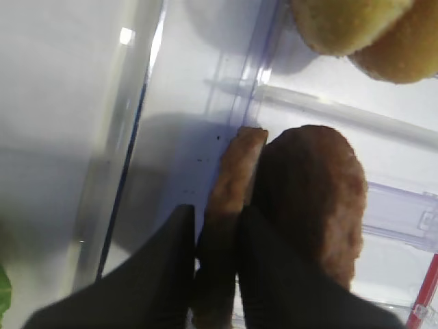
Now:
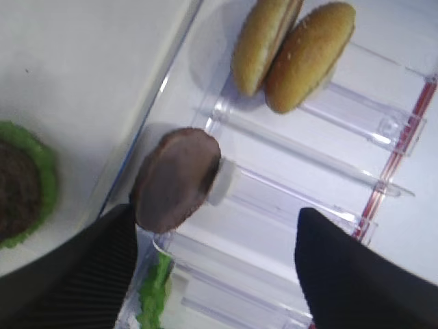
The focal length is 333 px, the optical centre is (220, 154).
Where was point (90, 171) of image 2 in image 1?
[53, 215]
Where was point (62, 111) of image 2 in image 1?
out of view
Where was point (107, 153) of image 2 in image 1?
[75, 180]
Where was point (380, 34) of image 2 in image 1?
out of view
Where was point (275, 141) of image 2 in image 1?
[336, 113]
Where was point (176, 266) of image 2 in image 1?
hidden
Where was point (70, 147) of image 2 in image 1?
[6, 183]
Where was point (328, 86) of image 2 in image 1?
hidden
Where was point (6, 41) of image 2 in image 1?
out of view
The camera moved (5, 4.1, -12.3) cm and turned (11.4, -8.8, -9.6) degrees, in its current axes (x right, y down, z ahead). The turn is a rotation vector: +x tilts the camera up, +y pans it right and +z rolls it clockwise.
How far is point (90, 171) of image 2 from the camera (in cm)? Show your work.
Same point in image 1: (53, 215)
Lens distortion: small
Without the rotation = (53, 215) rotated by (-11.4, 8.8, 9.6) degrees = (94, 255)
Shift in y = 255 - 171 = 84 px
Pixels from centre = 255 - 154 = 101 px
Depth = (focal length * move down - pixels from centre * move ahead) / shift = (333 * 4.1 - 101 * (-12.3)) / 84 = (1365.3 - (-1242.3)) / 84 = 2607.6 / 84 = 31.0 cm
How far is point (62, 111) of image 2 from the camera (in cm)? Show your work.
Same point in image 1: out of view, so can't triangulate
Depth by eye ~ 31.2 cm
